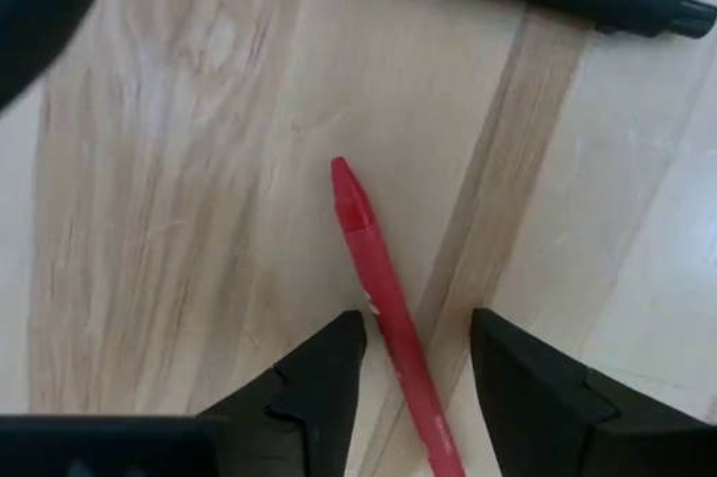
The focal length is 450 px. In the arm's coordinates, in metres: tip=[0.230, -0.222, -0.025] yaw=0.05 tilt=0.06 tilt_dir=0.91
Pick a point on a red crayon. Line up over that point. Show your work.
Red crayon: at (387, 335)
Where the gripper would land: (417, 334)
Error right in the picture ≈ -0.009 m
Error up in the picture ≈ 0.009 m
Picture right, in the arm's axes = (cos(yaw), sin(yaw)) = (cos(0.05), sin(0.05)) = (0.999, 0.050)
Picture up, in the arm's axes = (-sin(yaw), cos(yaw)) = (-0.050, 0.999)
Move = error right * picture right + error up * picture up = -0.009 * (0.999, 0.050) + 0.009 * (-0.050, 0.999) = (-0.009, 0.009) m
New position = tip + move = (0.230, -0.222) + (-0.009, 0.009) = (0.221, -0.213) m
Distance to move = sqrt((-0.009)^2 + 0.009^2) = 0.013 m
Lined up before moving (within 0.02 m)? 0.013 < 0.02, so yes
